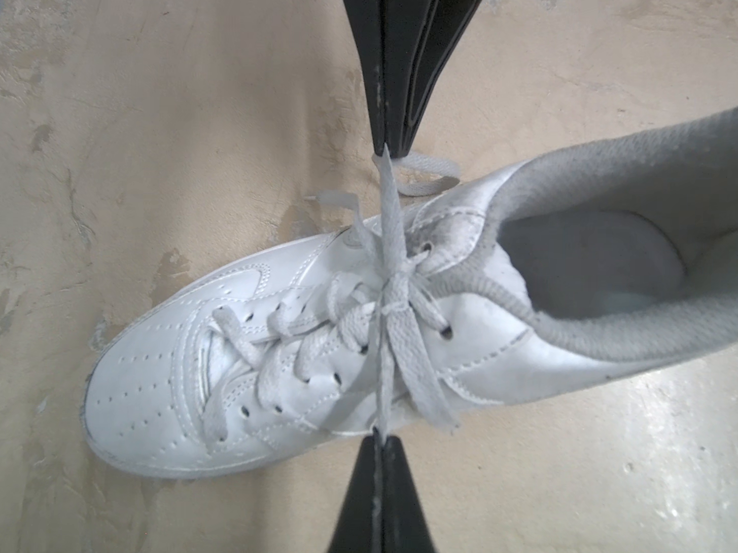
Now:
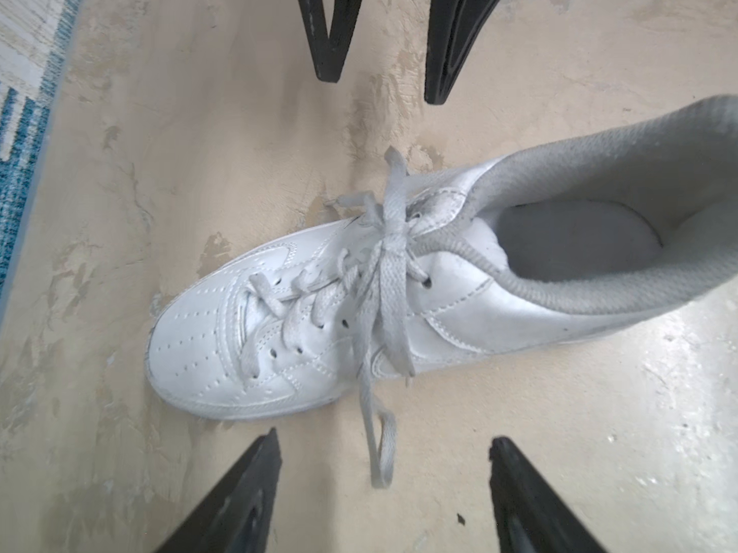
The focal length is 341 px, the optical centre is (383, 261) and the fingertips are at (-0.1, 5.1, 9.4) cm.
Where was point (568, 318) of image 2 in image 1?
[615, 366]
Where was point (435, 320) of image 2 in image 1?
[454, 380]
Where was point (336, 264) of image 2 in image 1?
[325, 302]
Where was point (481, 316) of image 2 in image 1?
[514, 373]
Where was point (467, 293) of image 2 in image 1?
[499, 347]
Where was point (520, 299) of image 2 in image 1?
[562, 351]
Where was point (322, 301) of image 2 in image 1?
[309, 350]
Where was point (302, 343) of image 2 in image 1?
[282, 401]
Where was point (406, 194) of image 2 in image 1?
[404, 216]
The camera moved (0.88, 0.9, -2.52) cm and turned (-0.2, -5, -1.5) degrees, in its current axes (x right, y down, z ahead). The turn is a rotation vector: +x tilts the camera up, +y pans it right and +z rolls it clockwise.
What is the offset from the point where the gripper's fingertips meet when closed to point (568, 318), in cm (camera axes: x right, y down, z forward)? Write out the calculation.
Same point in image 1: (615, 366)
Lens distortion: small
Corrected for the turn = (615, 366) rotated by (0.2, 5, 1.5) degrees = (658, 379)
Disparity in x = 658 − 568 = 90 px
Pixels from centre = 658 − 383 = 275 px
Depth = (focal length × move right − pixels from centre × move ahead) ÷ disparity = (341 × 0.88 − 275 × (-2.52)) ÷ 90 = (300.08 − (-693)) ÷ 90 = 993.08 ÷ 90 = 11.0 cm
Right of the camera = (x − centre x) × depth ÷ focal length = (568 − 383) × 11.0 ÷ 341 = 6.0 cm
Down from the camera = (y − centre y) × depth ÷ focal length = (318 − 261) × 11.0 ÷ 341 = 1.8 cm
From the fingertips = (right, down, depth) − fingertips = (6.0, 1.8, 11.0) − (-0.1, 5.1, 9.4) = (6.1, -3.3, 1.6) cm
Would closing now pinch that exact spot? no
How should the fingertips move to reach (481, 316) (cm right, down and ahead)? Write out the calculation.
Same point in image 1: (514, 373)
Lens distortion: small
Corrected for the turn = (514, 373) rotated by (0.2, 5, 1.5) degrees = (546, 380)
Disparity in x = 546 − 481 = 65 px
Pixels from centre = 546 − 383 = 163 px
Depth = (focal length × move right − pixels from centre × move ahead) ÷ disparity = (341 × 0.88 − 163 × (-2.52)) ÷ 65 = (300.08 − (-410.76)) ÷ 65 = 710.84 ÷ 65 = 10.9 cm
Right of the camera ≈ 3.1 cm
Down from the camera ≈ 1.6 cm
From the fingertips = (right, down, depth) − fingertips = (3.1, 1.6, 10.9) − (-0.1, 5.1, 9.4) = (3.2, -3.5, 1.5) cm
Would closing now pinch that exact spot? no
